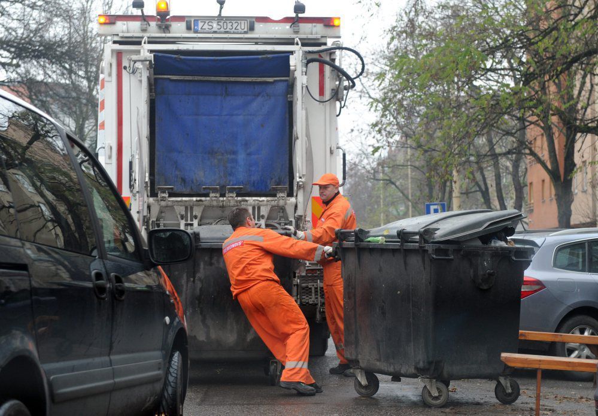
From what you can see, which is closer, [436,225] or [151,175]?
[436,225]

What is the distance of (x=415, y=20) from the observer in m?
28.2

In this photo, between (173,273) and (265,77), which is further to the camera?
(265,77)

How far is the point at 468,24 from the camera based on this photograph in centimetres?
2873

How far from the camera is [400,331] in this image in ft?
37.6

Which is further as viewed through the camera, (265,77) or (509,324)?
(265,77)

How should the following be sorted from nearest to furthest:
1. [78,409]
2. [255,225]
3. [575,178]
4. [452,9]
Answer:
[78,409], [255,225], [452,9], [575,178]

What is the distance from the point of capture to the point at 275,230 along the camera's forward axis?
14715mm

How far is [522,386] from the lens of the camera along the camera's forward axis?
14030 millimetres

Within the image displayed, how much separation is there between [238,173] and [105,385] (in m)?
9.81

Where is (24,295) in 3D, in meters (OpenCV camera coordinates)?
(-0.80, 0.25, 4.66)

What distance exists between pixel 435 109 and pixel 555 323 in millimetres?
18731

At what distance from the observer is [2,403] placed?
14.6ft

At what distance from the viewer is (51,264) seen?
5.11m

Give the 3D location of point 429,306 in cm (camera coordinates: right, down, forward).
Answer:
(90, 68, 1108)

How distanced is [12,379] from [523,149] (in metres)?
48.4

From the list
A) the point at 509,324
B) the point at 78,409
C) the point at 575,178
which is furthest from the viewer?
the point at 575,178

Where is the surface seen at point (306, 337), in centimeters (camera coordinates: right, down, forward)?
(6, 102, 1252)

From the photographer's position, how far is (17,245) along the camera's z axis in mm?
4726

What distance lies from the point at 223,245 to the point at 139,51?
150 inches

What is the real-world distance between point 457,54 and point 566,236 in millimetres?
11664

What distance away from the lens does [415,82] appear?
30.7 meters

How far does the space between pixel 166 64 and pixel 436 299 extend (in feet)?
17.2
